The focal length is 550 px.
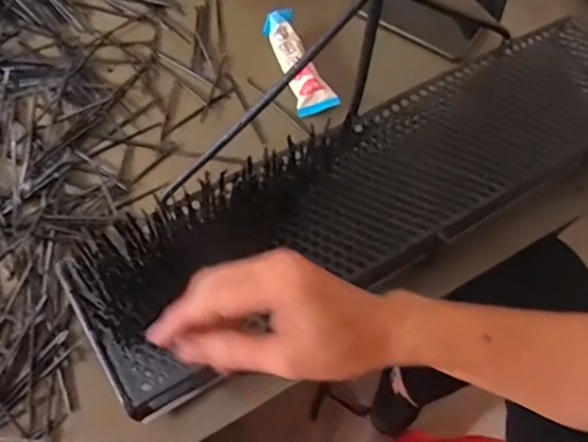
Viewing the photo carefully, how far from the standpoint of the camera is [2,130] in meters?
0.61

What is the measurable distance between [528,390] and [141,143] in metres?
0.45

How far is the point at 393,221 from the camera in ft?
1.66

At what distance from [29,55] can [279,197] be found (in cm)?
39.3

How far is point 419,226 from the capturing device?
0.49m

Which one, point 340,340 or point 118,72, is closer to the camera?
point 340,340

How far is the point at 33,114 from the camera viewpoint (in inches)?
24.60

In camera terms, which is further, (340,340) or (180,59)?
(180,59)

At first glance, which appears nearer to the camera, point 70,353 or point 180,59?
point 70,353

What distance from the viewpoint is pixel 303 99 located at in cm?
64.2

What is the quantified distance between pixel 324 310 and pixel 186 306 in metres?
0.08

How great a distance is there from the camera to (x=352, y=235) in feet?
1.63

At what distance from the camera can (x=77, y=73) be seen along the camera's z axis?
25.61 inches

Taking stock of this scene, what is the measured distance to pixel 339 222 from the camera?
500mm

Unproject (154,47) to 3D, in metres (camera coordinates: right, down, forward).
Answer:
(-0.171, -0.211, 0.681)

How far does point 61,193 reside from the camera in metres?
0.57

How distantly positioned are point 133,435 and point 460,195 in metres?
0.37

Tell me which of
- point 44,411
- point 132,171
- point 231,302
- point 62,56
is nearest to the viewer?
point 231,302

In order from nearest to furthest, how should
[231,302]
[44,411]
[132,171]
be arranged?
[231,302] → [44,411] → [132,171]

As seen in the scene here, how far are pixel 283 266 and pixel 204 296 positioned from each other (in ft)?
0.15

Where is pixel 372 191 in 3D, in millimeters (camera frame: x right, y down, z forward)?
(75, -28, 522)

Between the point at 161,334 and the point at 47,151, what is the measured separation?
1.232 feet

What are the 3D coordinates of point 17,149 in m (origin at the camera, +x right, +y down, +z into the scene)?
(-0.298, -0.077, 0.595)
